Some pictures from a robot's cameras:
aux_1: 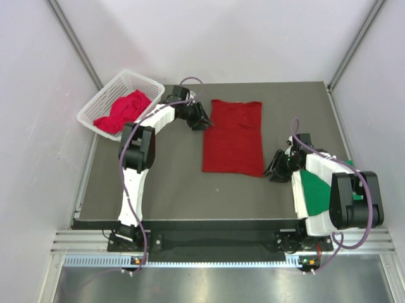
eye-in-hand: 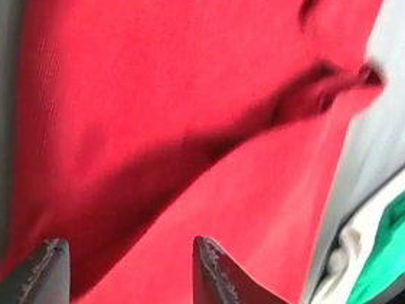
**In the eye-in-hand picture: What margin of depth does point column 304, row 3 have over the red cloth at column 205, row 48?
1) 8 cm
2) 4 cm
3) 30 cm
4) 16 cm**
2)

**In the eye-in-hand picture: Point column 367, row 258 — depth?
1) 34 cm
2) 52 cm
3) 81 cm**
2)

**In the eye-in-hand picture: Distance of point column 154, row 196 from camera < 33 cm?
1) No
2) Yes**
2)

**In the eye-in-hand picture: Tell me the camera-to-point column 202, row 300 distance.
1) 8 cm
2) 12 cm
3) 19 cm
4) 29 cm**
2)

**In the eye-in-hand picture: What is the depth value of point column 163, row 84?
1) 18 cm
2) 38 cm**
1)

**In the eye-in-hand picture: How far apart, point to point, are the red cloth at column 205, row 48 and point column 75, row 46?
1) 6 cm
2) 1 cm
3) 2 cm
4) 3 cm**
1)

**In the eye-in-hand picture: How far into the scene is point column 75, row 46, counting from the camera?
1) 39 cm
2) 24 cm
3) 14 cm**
3)

